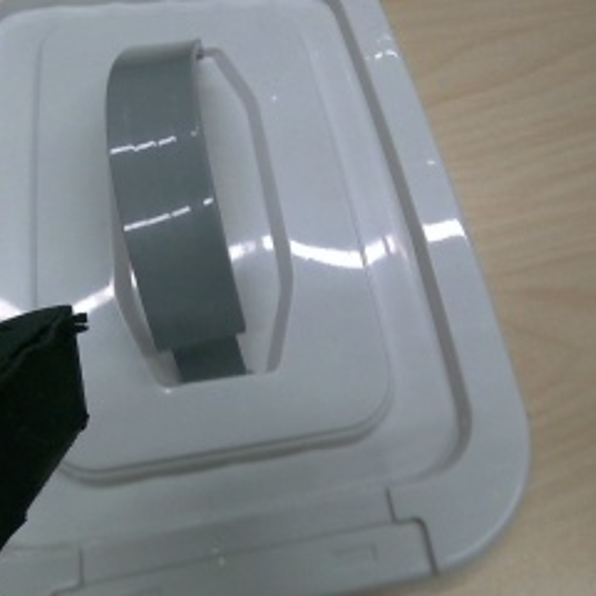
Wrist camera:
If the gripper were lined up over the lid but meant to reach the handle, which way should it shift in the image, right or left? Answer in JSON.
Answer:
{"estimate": "left"}
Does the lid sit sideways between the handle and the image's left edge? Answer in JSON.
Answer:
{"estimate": "no"}
